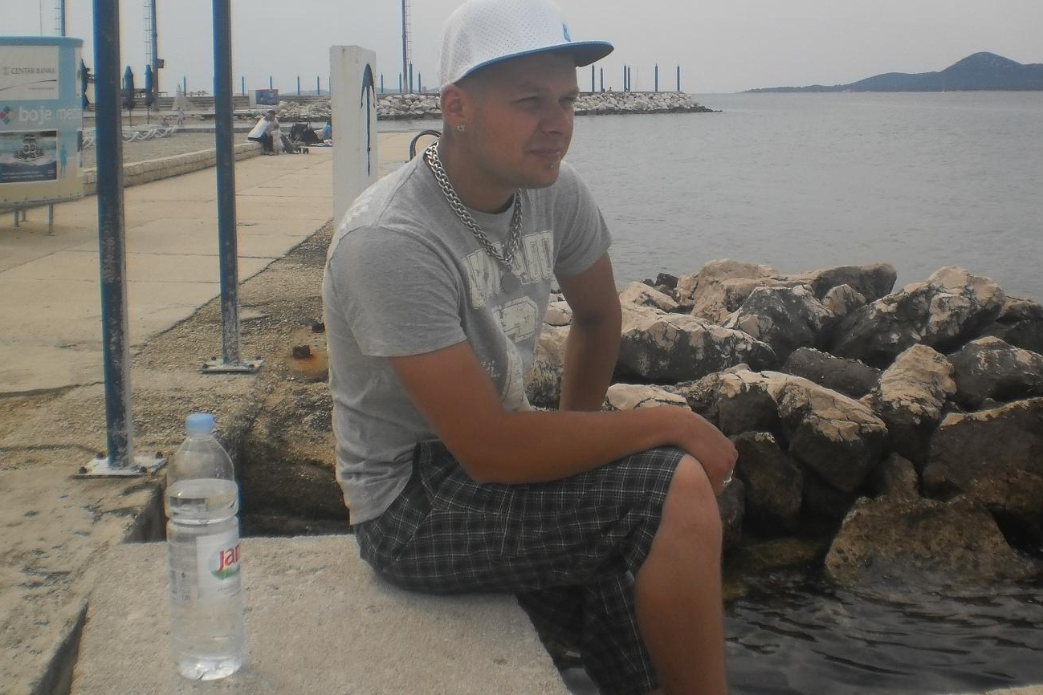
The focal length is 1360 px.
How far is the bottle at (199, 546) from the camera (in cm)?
150.8
